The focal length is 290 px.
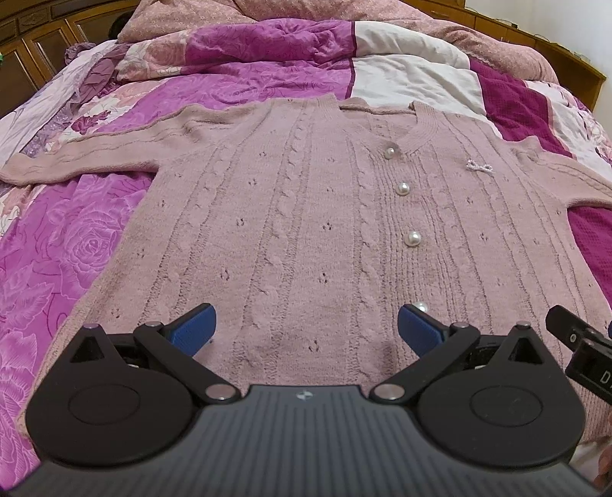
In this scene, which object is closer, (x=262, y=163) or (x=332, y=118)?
(x=262, y=163)

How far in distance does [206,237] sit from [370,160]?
19.0cm

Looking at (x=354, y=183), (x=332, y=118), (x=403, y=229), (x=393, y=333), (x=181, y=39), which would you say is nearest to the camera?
(x=393, y=333)

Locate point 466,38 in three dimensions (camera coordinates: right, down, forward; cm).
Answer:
(40.3, -50.8, 50.0)

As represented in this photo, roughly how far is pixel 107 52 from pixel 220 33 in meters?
0.350

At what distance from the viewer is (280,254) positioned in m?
0.204

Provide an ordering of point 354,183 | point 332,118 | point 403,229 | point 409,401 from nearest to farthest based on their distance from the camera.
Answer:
point 409,401 < point 403,229 < point 354,183 < point 332,118

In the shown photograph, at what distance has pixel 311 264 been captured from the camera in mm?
200

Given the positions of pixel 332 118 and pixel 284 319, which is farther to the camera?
pixel 332 118

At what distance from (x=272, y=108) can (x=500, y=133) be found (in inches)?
15.49

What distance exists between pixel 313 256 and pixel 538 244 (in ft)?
0.744

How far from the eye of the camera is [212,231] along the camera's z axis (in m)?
0.214

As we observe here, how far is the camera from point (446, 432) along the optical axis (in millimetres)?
42

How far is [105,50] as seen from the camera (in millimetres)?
501

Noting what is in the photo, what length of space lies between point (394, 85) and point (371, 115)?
168 millimetres

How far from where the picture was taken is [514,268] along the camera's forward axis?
0.197 m

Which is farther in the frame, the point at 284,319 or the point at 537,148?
the point at 537,148

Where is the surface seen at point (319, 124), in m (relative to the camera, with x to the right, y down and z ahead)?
(0.016, -0.146, 0.343)

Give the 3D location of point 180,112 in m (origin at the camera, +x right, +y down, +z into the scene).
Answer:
(-0.181, -0.183, 0.355)

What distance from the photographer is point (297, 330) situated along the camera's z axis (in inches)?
6.52

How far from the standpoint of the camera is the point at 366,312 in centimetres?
17.6

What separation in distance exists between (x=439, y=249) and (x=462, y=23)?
2385mm

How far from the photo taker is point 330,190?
10.21 inches
